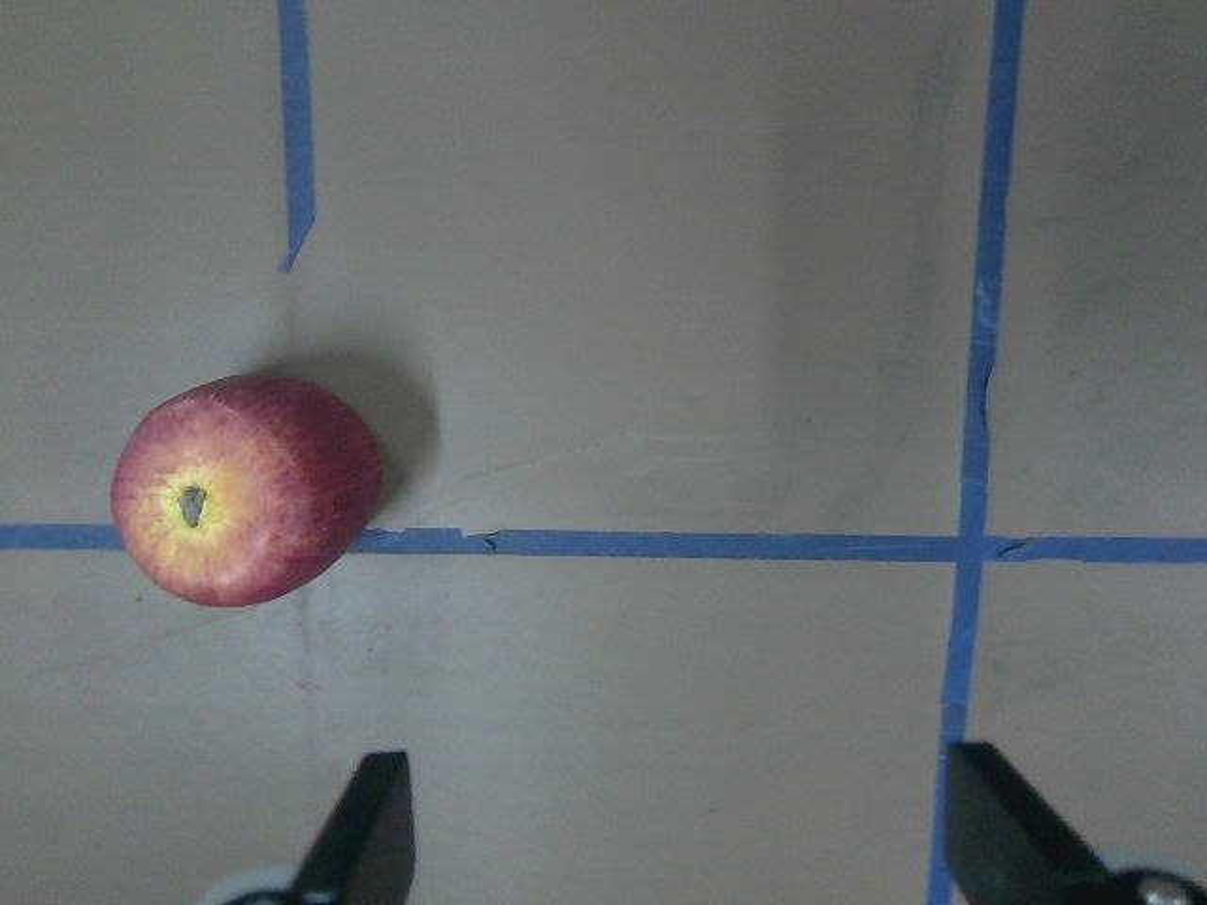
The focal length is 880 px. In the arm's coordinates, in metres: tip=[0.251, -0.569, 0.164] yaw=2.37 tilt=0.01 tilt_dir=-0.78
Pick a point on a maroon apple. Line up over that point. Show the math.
Maroon apple: pixel (249, 479)
Where the gripper would land: (647, 557)
Gap right in the image ≈ -0.118 m
Gap up in the image ≈ 0.042 m
Image right, in the arm's axes = (cos(yaw), sin(yaw)) = (cos(2.37), sin(2.37)) = (-0.717, 0.697)
Image up, in the arm's axes = (-sin(yaw), cos(yaw)) = (-0.697, -0.717)
Move = gap right × image right + gap up × image up = -0.118 × (-0.717, 0.697) + 0.042 × (-0.697, -0.717) = (0.055, -0.112) m
New position = tip + move = (0.251, -0.569) + (0.055, -0.112) = (0.306, -0.681) m
Length of the move = √(0.055² + (-0.112)²) = 0.125 m
Lined up already (within 0.02 m)? 0.125 ≥ 0.02, so no
